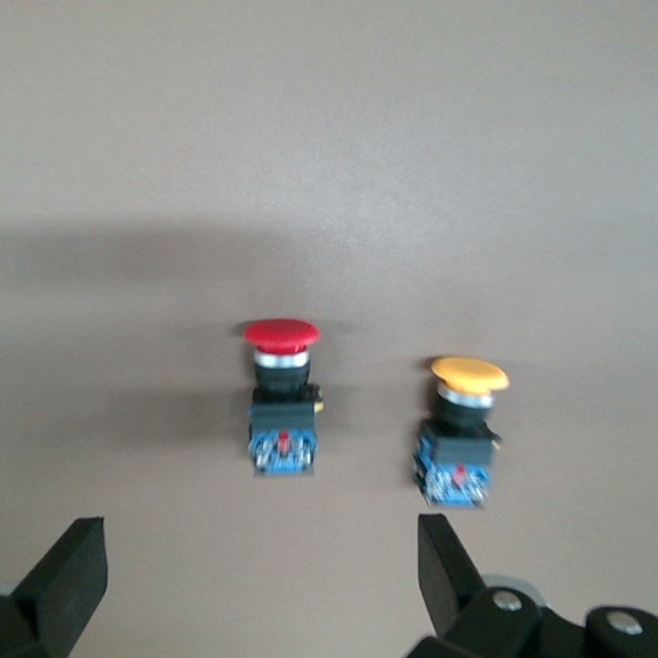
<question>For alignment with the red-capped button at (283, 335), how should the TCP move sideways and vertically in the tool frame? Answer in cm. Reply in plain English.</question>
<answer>Move 0.5 centimetres to the right and 4.5 centimetres up to align with the red-capped button at (283, 335).</answer>
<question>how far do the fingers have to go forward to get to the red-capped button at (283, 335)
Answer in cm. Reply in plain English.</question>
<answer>The red-capped button at (283, 335): 11.1 centimetres.</answer>
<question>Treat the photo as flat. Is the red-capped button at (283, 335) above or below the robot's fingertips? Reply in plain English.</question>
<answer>In the photo, the red-capped button at (283, 335) is above the robot's fingertips.</answer>
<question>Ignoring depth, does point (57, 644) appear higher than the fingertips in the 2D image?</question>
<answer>No.</answer>
